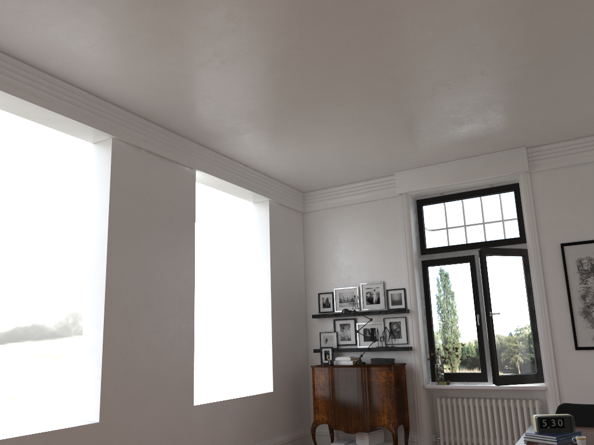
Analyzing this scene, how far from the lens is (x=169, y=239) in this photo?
5.80 metres

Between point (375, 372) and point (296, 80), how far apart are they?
397cm

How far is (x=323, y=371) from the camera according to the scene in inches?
285

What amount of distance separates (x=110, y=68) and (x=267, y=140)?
2.21m

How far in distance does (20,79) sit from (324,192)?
4936 mm

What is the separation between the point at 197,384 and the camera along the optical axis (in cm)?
2684

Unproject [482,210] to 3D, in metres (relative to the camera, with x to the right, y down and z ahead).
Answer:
(2.67, -0.34, 7.40)

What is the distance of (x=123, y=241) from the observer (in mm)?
5231

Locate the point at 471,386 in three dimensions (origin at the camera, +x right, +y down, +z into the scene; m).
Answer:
(2.31, 2.01, 6.78)

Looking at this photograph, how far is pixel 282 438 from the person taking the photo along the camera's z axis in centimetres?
719

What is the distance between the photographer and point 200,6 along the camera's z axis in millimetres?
3820

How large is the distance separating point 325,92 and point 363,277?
3452 mm

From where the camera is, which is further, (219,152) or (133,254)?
(219,152)

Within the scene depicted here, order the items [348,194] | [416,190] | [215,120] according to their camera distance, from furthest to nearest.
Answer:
[348,194], [416,190], [215,120]

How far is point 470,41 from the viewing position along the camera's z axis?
14.4 feet

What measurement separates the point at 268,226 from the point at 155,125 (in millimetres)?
2477

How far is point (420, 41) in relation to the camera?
436cm

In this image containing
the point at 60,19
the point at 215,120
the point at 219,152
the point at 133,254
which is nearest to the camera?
the point at 60,19

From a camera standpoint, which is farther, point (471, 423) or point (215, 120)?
point (471, 423)

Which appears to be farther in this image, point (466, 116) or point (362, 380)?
point (362, 380)

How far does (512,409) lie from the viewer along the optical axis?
662cm

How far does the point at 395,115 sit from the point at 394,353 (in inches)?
137

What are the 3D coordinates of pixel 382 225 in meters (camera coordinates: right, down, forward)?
(1.30, -0.12, 7.83)
